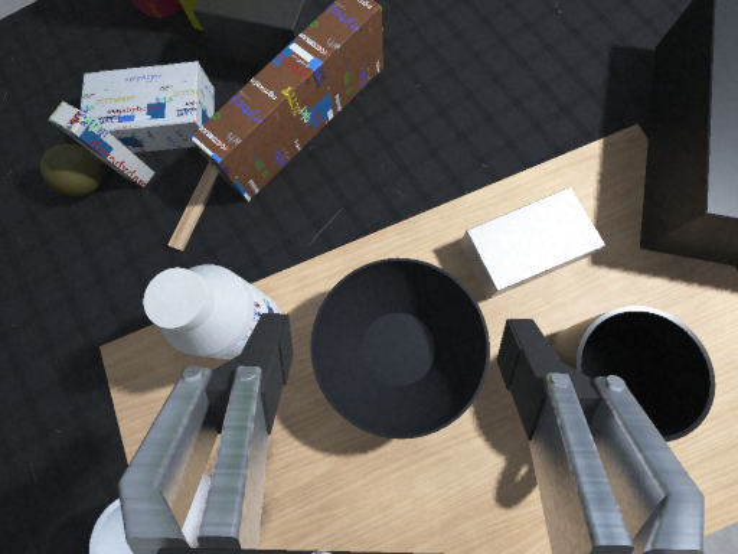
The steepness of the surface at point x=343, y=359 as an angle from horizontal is 48 deg.
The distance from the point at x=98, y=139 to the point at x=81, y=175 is 2 in.
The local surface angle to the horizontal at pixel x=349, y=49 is 89 deg.
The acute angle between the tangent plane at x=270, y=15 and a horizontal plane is 0 deg.
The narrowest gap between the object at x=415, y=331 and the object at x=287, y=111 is 4 in.
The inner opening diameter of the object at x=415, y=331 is 4 in.
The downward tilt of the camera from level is 76 deg.
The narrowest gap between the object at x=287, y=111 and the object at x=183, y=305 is 3 in.
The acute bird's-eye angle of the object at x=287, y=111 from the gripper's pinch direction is 49 deg.
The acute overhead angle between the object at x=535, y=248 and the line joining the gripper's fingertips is 24 deg.
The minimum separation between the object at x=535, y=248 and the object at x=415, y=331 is 1 in.
